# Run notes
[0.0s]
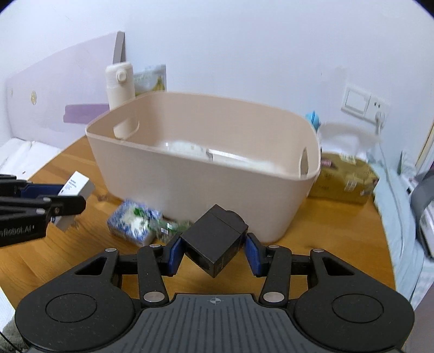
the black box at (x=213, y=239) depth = 0.122 m
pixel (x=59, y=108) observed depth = 0.718 m
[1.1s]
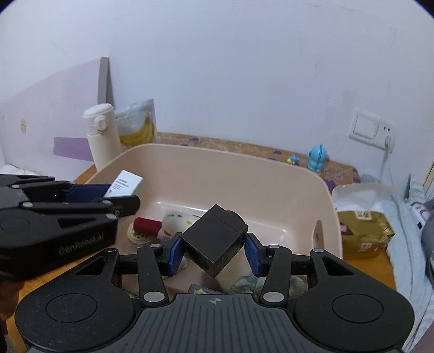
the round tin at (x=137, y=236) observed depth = 0.278 m
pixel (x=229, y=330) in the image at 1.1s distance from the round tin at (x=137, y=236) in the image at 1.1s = 0.263 m
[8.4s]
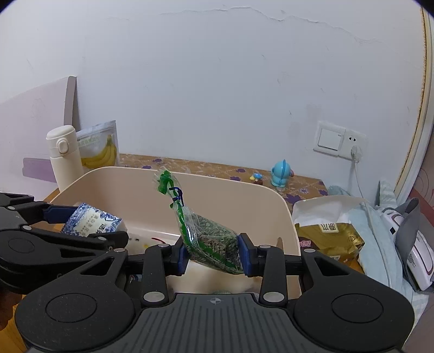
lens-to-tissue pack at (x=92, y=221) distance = 0.171 m
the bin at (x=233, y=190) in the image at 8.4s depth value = 0.278 m
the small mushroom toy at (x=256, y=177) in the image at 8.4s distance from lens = 0.487 m
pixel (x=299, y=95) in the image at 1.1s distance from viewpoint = 0.450 m
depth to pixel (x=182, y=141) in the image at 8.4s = 0.568 m
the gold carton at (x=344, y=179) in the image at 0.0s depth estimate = 0.276 m
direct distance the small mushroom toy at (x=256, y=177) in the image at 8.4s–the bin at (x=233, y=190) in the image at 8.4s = 0.225 m
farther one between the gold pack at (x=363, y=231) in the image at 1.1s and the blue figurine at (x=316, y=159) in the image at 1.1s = the blue figurine
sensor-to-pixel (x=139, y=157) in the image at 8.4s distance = 0.595 m
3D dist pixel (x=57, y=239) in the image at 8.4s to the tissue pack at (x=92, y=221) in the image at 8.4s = 0.070 m
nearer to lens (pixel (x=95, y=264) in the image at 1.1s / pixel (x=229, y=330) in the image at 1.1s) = pixel (x=229, y=330) in the image at 1.1s
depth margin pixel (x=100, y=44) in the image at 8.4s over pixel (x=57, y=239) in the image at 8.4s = 0.322 m
